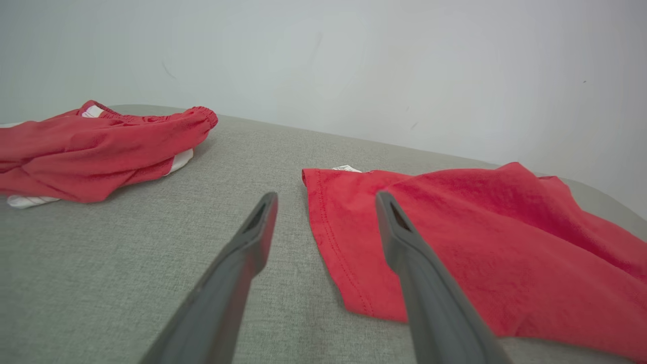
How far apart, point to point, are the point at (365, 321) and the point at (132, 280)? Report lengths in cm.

15.0 cm

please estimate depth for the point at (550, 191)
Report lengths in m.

0.229 m

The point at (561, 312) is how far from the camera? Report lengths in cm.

16.3 cm

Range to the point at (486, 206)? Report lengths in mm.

235 mm

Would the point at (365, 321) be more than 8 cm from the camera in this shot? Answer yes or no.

yes

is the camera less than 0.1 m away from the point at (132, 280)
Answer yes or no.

no

